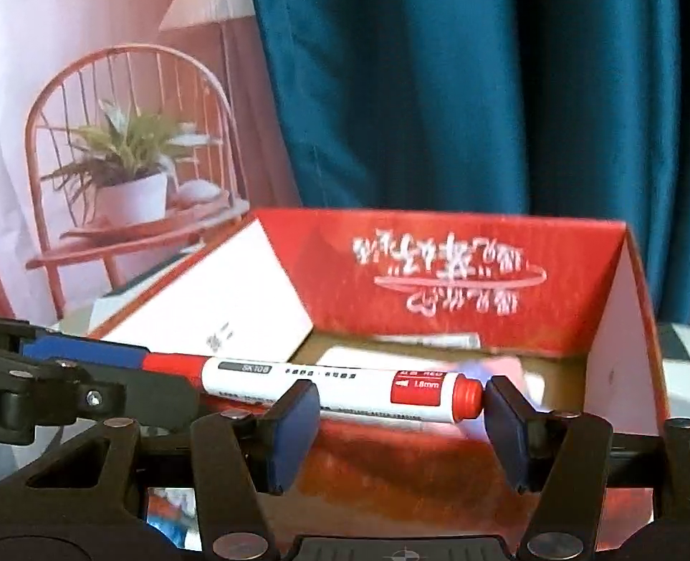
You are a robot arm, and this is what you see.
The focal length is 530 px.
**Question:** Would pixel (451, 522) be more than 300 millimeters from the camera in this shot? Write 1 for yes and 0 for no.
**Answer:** 0

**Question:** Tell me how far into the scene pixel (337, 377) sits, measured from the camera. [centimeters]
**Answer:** Estimated at 16 centimeters.

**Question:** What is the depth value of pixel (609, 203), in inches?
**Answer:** About 17 inches from the camera.

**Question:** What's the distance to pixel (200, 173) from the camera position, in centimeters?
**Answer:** That's 99 centimeters.

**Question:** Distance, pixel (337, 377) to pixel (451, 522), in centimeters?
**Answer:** It comes to 10 centimeters.

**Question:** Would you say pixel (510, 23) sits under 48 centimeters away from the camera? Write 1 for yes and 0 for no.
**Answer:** 1

